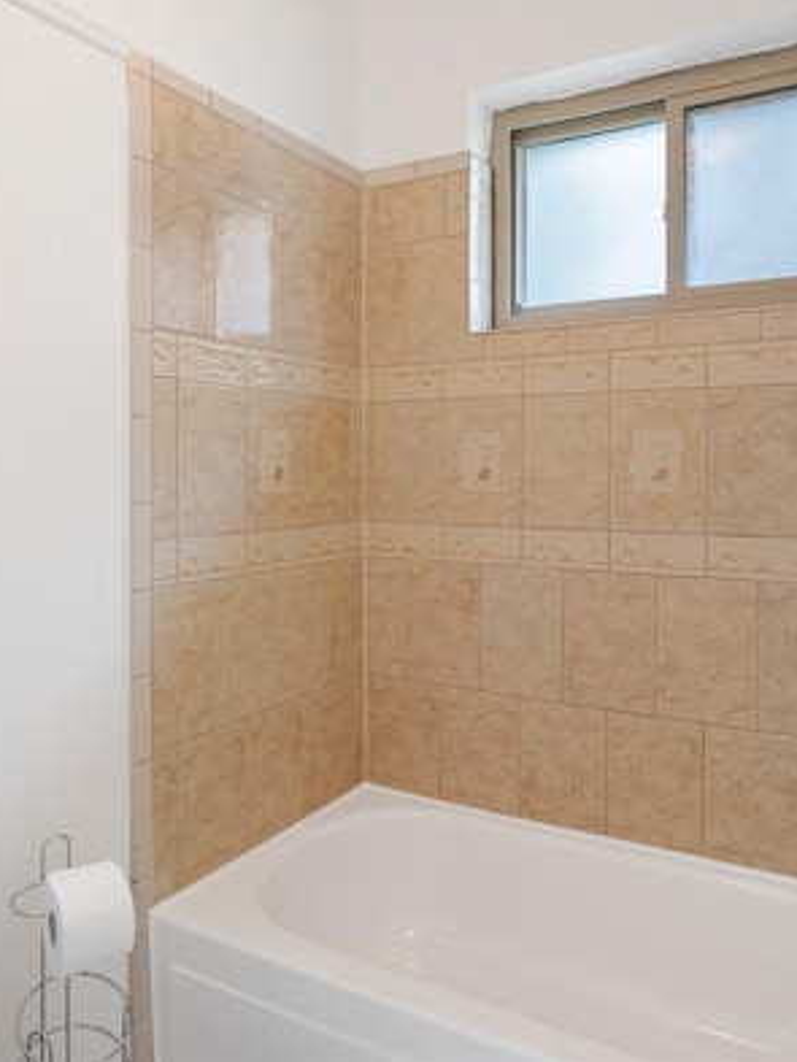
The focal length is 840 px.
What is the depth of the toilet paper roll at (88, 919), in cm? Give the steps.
Edge pixels: (88, 864), (88, 970)
Real size ≈ 14.9 cm
Size in pixels = 970 − 864 = 106 px
Distance = focal length × real size / size in pixels = 840 × 14.9 / 106 = 118.1 cm
